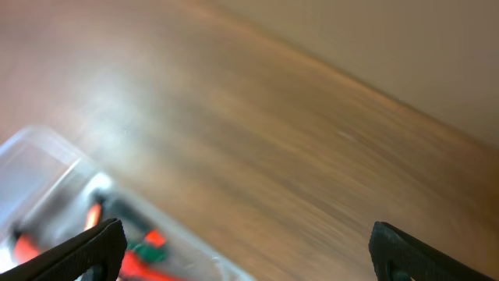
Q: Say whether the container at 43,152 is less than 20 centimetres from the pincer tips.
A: nope
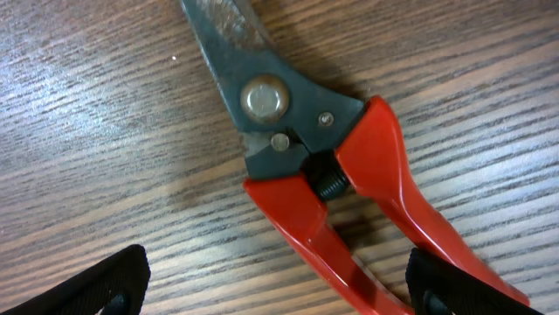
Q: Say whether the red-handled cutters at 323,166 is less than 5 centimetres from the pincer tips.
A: yep
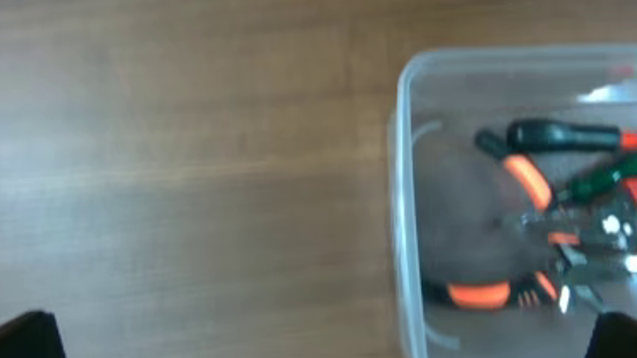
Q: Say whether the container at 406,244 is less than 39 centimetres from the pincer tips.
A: yep
